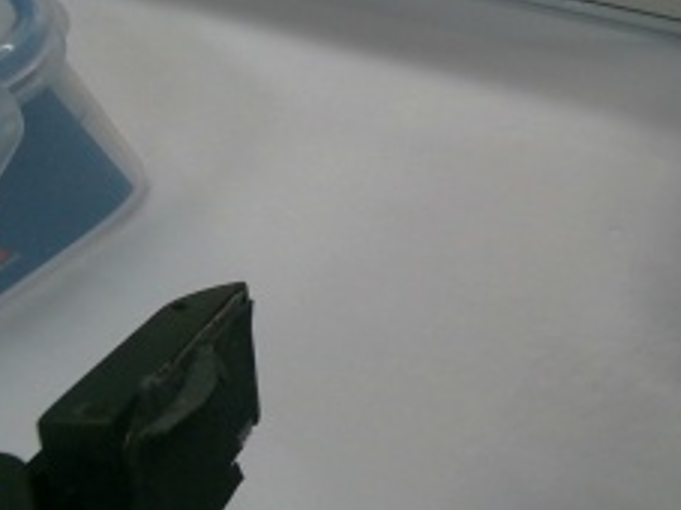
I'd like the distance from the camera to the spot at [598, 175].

19.0 centimeters

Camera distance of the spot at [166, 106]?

25.5 centimeters

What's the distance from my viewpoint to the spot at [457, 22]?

24.1 centimeters

